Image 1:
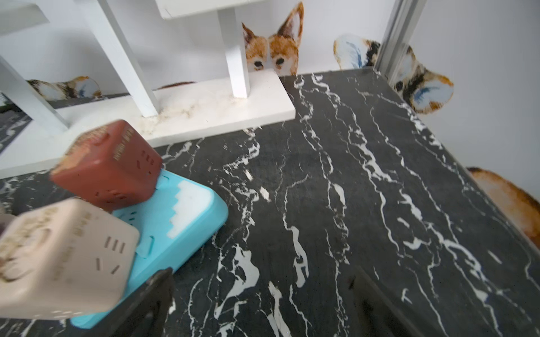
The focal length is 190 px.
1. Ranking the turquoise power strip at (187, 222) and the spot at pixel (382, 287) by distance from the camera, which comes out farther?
turquoise power strip at (187, 222)
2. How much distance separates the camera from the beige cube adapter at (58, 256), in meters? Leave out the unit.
0.107
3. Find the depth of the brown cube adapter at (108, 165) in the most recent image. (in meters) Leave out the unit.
0.153
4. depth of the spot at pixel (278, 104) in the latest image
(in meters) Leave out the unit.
0.322
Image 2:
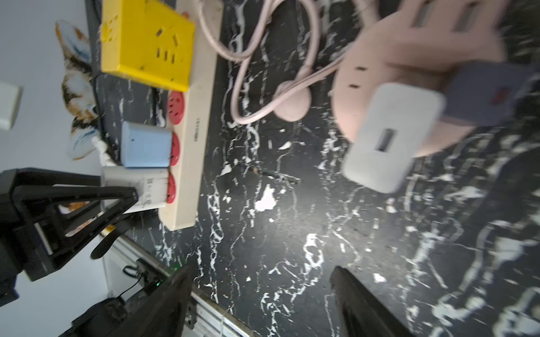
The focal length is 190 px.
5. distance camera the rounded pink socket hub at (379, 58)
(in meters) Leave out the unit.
0.146
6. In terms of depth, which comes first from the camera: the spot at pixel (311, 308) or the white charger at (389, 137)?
white charger at (389, 137)
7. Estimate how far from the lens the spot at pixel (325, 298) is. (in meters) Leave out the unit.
0.238
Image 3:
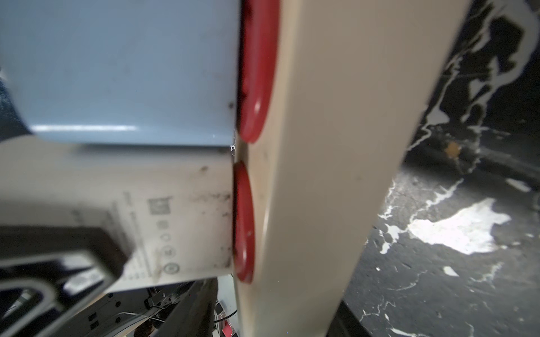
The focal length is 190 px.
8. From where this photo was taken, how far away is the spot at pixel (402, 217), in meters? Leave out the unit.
0.117
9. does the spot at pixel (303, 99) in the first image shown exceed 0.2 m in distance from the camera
Yes
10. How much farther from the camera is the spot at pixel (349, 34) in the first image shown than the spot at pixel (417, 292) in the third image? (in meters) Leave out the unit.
0.267
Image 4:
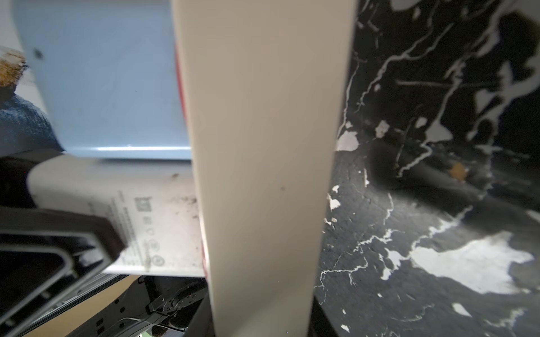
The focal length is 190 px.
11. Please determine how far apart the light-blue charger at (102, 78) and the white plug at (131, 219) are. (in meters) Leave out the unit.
0.044
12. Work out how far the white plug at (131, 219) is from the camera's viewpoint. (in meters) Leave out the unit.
0.069
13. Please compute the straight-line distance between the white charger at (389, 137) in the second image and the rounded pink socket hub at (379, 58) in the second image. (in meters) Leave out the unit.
0.079
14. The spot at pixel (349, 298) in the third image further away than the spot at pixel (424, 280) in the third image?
Yes
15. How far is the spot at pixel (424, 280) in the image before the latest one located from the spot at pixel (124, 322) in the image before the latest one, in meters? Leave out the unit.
0.347
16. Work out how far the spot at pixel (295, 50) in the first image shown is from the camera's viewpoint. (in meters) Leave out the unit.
0.410
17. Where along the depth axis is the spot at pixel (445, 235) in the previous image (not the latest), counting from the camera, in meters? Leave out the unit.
0.103
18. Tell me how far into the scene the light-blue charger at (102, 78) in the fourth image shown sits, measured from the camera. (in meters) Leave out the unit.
0.056
